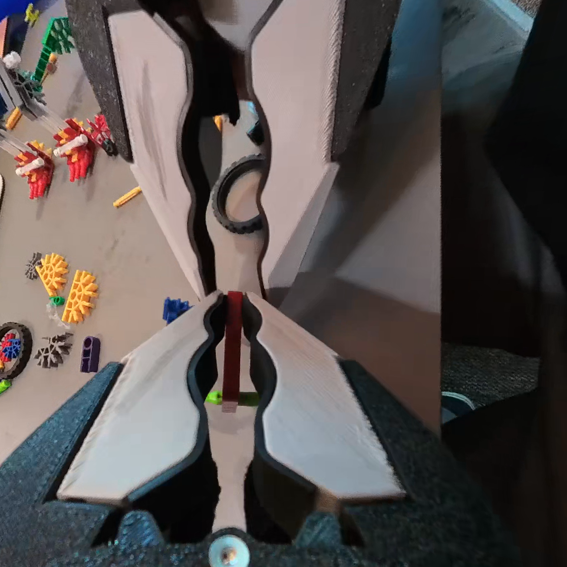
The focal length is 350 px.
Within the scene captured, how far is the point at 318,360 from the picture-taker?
0.315ft

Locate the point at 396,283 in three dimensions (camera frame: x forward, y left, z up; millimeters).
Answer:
(156, -46, -2)

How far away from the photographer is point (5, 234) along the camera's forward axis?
0.302 m

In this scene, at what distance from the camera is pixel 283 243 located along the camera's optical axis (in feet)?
0.425

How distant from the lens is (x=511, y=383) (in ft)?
2.412

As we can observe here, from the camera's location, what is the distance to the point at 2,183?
12.89 inches

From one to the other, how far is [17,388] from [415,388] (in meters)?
0.269

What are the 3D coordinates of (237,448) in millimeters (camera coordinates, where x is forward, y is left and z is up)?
(155, 22, -79)

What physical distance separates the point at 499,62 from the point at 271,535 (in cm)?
33.0

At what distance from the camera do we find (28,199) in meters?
0.302

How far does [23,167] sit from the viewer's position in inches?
11.29

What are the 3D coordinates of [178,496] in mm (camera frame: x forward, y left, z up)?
(62, 21, -43)

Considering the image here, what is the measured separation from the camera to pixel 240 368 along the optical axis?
0.545 ft

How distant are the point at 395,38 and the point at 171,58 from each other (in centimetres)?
13.2

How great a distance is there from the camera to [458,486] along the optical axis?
2.55 inches

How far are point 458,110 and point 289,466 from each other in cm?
28.4

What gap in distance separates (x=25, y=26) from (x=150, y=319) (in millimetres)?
442
